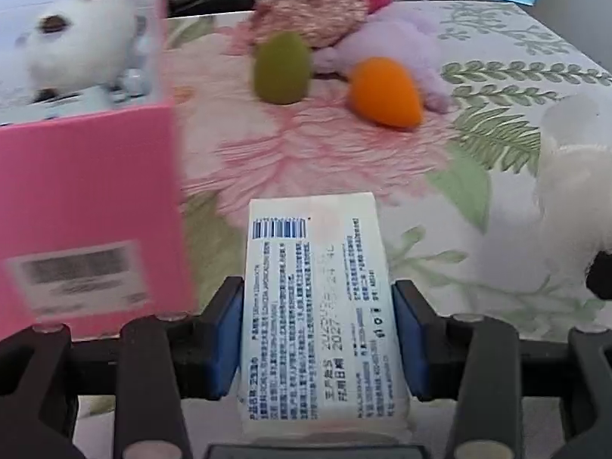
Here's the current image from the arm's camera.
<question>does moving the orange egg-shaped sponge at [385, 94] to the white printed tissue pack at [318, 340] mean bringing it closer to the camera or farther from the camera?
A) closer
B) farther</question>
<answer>A) closer</answer>
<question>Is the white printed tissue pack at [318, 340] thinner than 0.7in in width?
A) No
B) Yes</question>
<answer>A) No</answer>
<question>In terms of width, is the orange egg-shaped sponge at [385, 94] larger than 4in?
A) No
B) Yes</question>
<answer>A) No</answer>
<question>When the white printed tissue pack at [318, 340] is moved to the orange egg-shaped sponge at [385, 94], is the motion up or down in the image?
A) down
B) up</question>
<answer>B) up</answer>
